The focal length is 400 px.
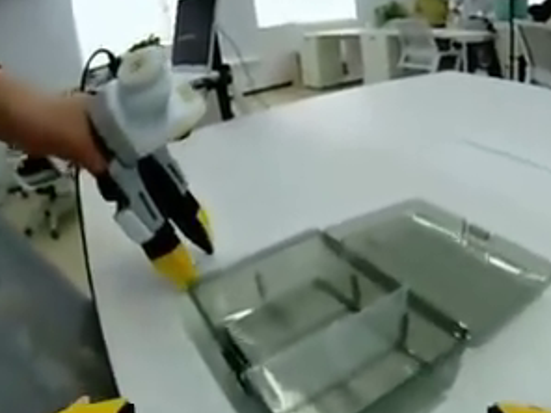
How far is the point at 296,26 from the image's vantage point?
5031 millimetres

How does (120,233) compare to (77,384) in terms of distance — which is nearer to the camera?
(77,384)

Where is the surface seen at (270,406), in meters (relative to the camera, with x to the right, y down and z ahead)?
(-0.004, 0.100, 0.180)

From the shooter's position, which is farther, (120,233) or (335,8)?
(335,8)

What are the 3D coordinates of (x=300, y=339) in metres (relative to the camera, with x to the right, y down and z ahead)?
(0.017, 0.097, 0.276)

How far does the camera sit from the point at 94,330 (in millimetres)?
334

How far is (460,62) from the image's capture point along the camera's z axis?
10.748 ft

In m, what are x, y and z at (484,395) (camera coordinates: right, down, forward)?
(0.129, 0.117, 0.200)

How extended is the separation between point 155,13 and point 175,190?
4.790 meters

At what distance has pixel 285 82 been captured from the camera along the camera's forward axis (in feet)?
17.260

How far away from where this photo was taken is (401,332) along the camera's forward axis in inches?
9.87

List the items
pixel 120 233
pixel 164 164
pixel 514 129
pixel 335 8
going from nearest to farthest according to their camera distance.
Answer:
pixel 164 164 < pixel 120 233 < pixel 514 129 < pixel 335 8

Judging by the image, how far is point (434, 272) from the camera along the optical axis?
281 mm

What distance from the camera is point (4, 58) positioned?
3664mm

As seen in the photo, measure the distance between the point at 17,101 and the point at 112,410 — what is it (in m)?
0.253

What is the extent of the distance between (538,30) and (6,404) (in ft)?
7.415

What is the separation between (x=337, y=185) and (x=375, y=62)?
3737 mm

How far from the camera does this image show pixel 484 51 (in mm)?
3415

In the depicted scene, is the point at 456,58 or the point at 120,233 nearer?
the point at 120,233

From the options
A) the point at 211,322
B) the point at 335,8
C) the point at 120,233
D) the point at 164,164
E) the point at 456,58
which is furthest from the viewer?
the point at 335,8

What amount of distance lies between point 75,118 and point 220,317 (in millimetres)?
197

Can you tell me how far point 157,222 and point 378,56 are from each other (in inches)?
154.79

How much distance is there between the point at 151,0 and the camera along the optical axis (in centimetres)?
422.2
